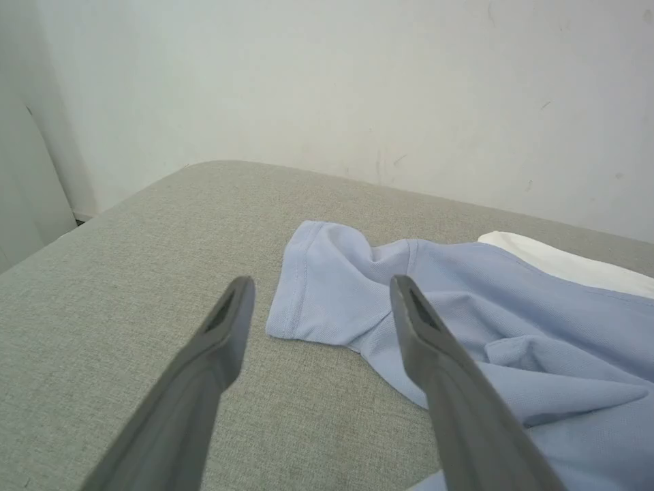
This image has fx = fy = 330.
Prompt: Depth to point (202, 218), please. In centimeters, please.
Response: roughly 36.2cm

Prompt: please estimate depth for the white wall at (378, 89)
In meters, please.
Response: roughly 0.571m

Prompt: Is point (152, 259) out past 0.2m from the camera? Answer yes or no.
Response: yes

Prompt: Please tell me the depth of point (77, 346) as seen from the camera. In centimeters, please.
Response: roughly 22.3cm

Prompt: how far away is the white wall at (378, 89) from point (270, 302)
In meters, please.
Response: roughly 0.458m

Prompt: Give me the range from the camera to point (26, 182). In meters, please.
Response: roughly 0.786m

